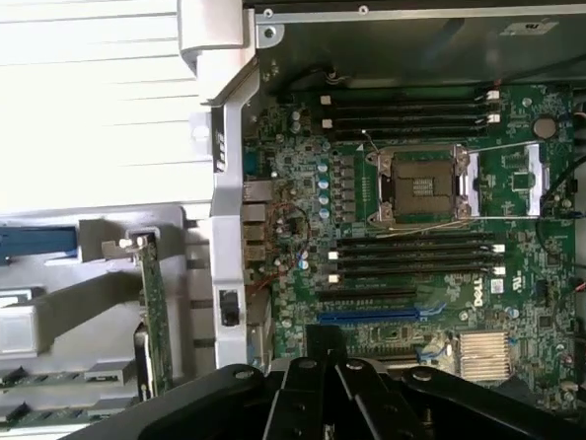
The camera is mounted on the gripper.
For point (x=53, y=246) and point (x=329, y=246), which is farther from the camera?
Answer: point (x=329, y=246)
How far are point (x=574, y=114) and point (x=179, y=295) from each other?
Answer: 406mm
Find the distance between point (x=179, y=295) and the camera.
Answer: 378mm
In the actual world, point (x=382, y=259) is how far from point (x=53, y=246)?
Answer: 278mm
